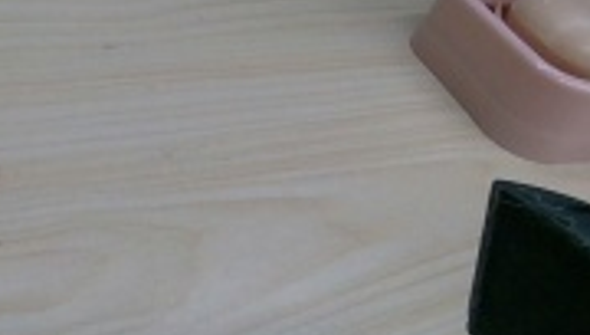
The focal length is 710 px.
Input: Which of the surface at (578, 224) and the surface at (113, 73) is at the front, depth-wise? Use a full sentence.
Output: For the surface at (578, 224) versus the surface at (113, 73), closer to the camera is the surface at (578, 224).
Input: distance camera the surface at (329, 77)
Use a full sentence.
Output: The camera's distance to the surface at (329, 77) comes out to 30 centimetres.
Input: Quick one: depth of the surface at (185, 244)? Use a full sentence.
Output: The camera is separated from the surface at (185, 244) by 21 centimetres.
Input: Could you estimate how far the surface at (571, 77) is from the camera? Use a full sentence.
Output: The camera sees the surface at (571, 77) at a depth of 28 centimetres.
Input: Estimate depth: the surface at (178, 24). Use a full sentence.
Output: The surface at (178, 24) has a depth from the camera of 29 centimetres.
